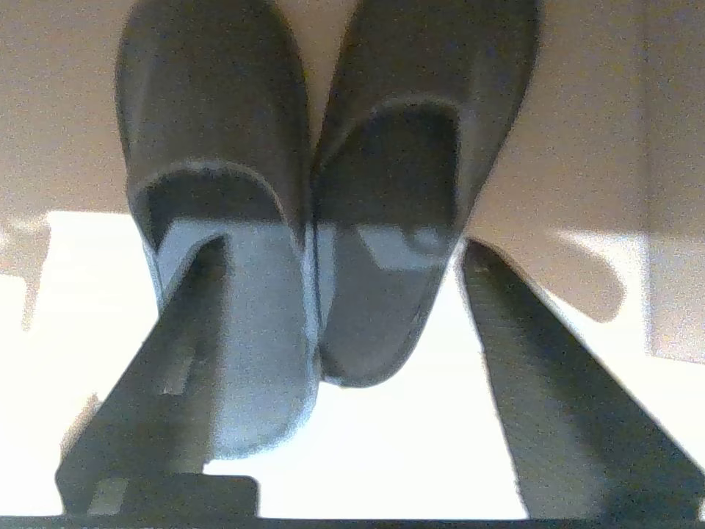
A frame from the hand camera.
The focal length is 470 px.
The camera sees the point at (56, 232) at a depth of 26.8 cm.
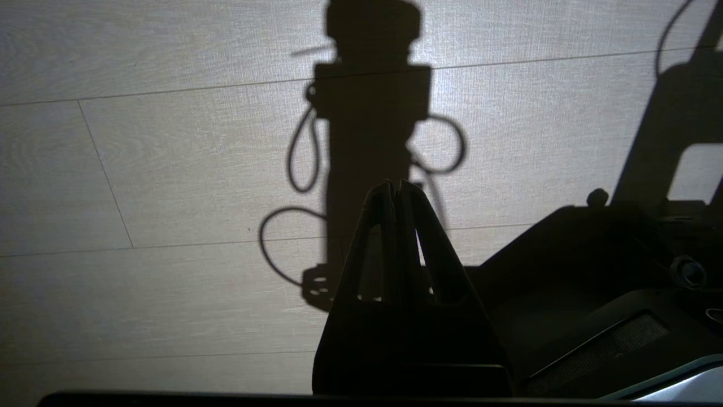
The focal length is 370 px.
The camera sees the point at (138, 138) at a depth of 43.9 cm.
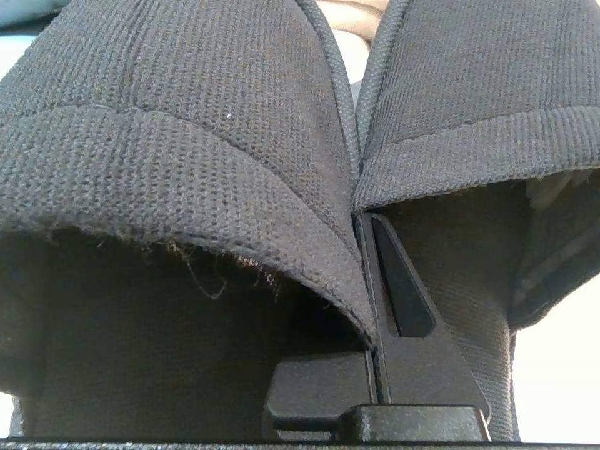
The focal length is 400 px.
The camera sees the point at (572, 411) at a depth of 72.5 cm.
